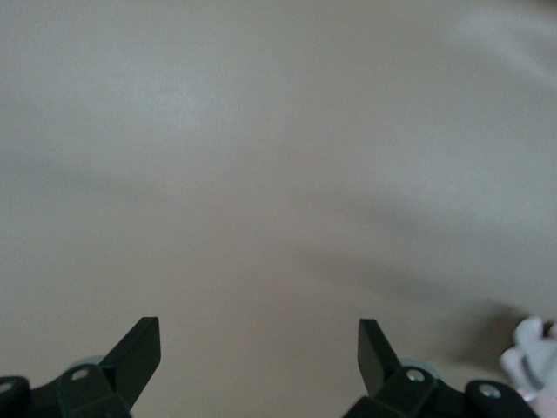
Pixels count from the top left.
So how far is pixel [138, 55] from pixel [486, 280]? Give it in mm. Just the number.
614

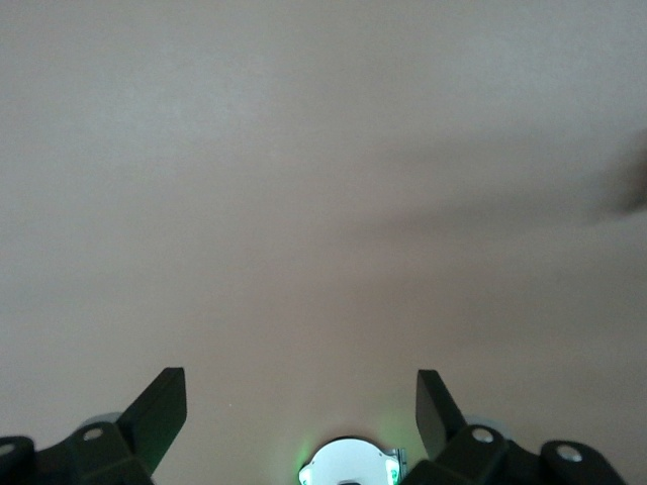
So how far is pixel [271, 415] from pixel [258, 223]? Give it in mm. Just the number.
350

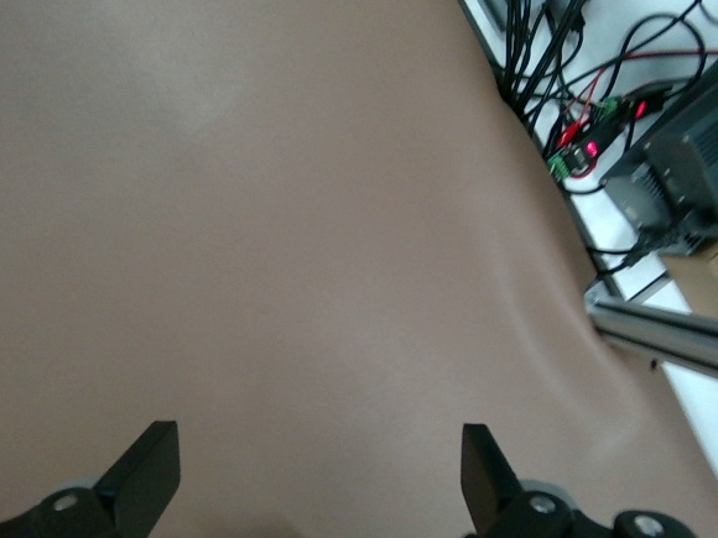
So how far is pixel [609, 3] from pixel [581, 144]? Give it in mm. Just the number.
166

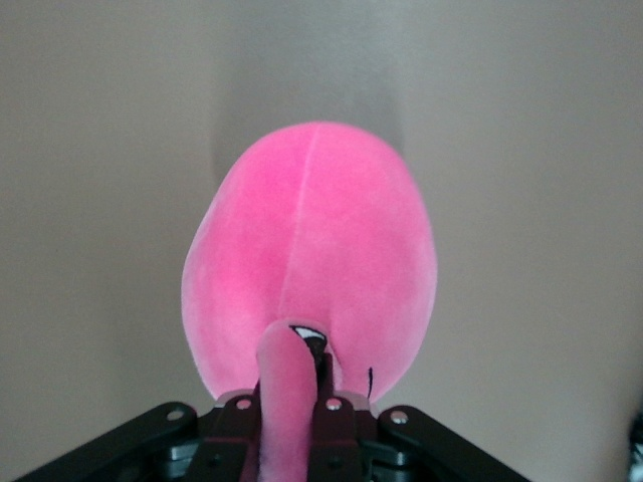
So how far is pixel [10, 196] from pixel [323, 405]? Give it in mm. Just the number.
371

